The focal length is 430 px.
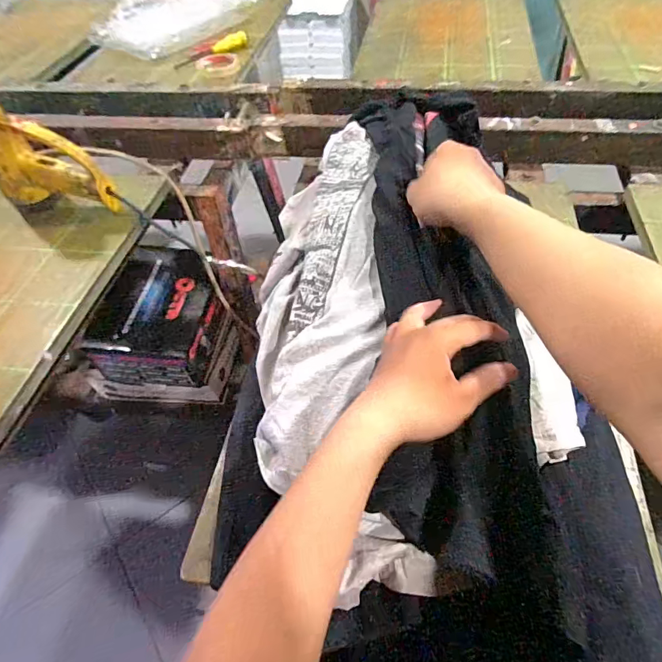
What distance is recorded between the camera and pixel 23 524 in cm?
135.9

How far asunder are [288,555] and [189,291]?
3.096 feet

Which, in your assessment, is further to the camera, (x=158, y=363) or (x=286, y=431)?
(x=158, y=363)

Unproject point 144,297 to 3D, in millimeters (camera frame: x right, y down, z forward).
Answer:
(-434, -76, 1077)

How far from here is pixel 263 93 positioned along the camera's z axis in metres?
0.830

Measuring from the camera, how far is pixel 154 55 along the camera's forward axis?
1.061 m

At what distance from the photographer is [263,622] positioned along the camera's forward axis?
0.227m

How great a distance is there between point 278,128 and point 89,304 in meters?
0.401

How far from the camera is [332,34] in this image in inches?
86.63

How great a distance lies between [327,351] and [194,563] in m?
0.210

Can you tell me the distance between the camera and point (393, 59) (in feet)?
3.192

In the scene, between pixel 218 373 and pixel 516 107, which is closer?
pixel 516 107

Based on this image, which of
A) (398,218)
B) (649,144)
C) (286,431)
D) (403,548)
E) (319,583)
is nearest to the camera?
(319,583)

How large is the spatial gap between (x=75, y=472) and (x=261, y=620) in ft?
4.487

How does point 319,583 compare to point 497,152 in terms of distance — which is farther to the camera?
point 497,152

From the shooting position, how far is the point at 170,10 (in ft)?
3.690

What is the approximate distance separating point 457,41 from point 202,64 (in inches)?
22.40

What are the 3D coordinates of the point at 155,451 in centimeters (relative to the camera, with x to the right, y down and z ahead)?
(-54.6, 38.5, 140.4)

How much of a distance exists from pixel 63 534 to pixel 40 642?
282mm

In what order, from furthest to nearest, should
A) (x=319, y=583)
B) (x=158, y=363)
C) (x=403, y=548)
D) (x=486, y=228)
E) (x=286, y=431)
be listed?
(x=158, y=363), (x=286, y=431), (x=486, y=228), (x=403, y=548), (x=319, y=583)

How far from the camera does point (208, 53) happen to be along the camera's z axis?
1.044 metres

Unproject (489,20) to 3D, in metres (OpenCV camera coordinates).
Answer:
(0.381, -0.734, 1.022)

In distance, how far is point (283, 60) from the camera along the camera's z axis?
235.1cm
